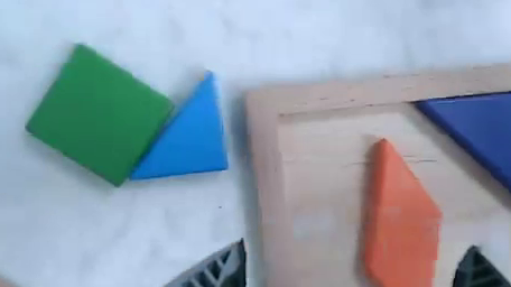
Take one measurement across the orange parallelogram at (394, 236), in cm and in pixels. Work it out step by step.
Real span ≈ 3.0 cm
Edges: (361, 233), (439, 240)
Apparent span = √((439 - 361)² + (240 - 233)²) = 78 px
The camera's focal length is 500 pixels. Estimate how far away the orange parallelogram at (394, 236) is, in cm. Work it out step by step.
Distance from the camera = focal length · real span / apparent span = 500 · 3.0 / 78 = 19.2 cm
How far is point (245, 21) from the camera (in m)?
0.181
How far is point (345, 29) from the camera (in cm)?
18.6
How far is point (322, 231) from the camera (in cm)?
18.9
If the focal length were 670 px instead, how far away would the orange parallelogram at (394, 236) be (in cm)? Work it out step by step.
Distance from the camera = focal length · real span / apparent span = 670 · 3.0 / 78 = 25.8 cm
